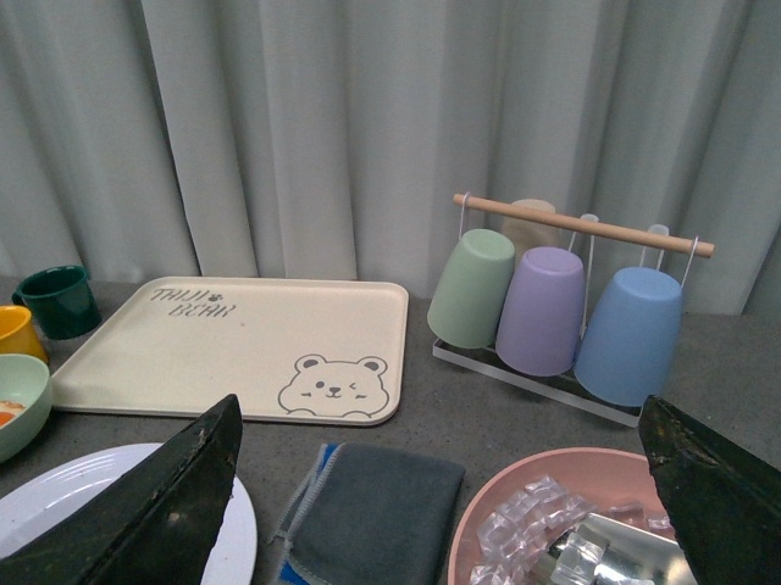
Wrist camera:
Operator: Of two statements, 'the cup rack @ (563, 389) is left of the centre' and 'the cup rack @ (563, 389) is right of the centre', which is false, the first or the second?
A) the first
B) the second
Robot: A
Operator: Would a gripper starting at the right edge of the image have more or less risk of hitting the cup rack @ (563, 389) than one at the left edge?
A) more
B) less
Robot: A
Operator: Which half of the photo should I crop off to keep the part of the plate @ (39, 505), right or left?
A) right
B) left
Robot: A
